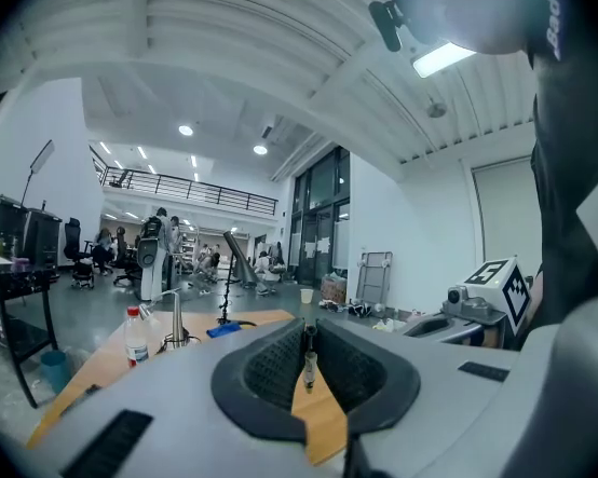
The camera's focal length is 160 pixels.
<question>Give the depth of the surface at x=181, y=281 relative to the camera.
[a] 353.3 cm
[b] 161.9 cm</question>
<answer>a</answer>
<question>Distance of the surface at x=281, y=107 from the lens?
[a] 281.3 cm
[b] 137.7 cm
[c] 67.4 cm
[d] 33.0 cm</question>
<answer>b</answer>
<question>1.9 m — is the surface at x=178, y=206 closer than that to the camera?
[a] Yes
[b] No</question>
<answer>b</answer>
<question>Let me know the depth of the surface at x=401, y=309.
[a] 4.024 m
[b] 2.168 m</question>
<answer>b</answer>
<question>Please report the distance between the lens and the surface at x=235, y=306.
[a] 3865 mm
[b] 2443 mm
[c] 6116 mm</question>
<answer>b</answer>
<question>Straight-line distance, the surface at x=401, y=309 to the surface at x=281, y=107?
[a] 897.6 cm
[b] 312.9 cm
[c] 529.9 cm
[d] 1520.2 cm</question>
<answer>b</answer>
